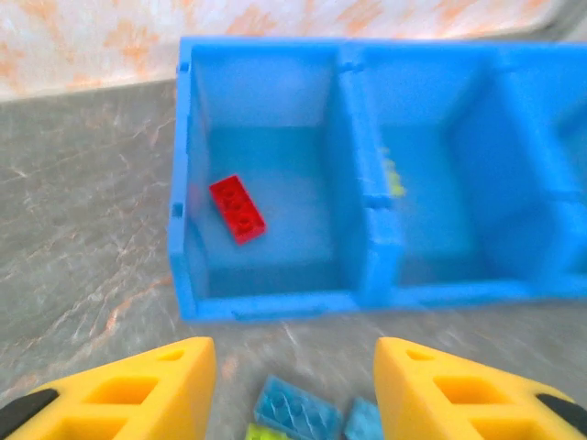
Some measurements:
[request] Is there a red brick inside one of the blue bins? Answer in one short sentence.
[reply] Yes, a red brick is in one of the bins.
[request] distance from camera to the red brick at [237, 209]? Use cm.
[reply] 35.2 centimetres
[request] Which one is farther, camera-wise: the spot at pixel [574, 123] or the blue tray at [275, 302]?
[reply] The spot at pixel [574, 123]
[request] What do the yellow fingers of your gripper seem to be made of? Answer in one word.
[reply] Plastic
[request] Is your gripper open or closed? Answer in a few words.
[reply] It is open.
